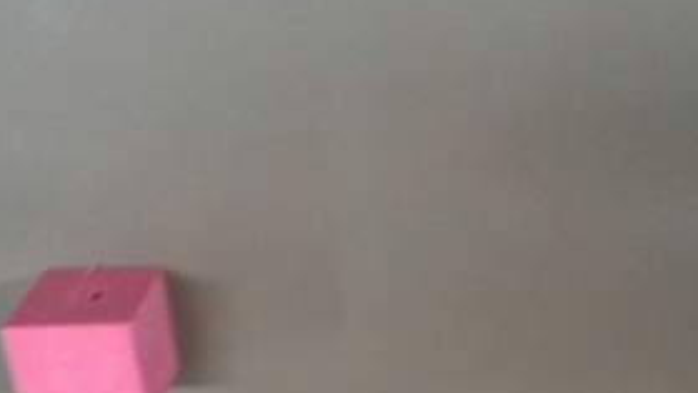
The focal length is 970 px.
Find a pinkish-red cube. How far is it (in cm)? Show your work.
Pixel: (91, 351)
Endpoints: (4, 357), (176, 347)
Span in the image = √((176 − 4)² + (357 − 347)²) = 172 px
Real span ≈ 8.3 cm
Depth = focal length × real span ÷ span in the image = 970 × 8.3 ÷ 172 = 46.8 cm
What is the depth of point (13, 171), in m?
0.46
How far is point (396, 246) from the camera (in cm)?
47.4
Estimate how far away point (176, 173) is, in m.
0.46
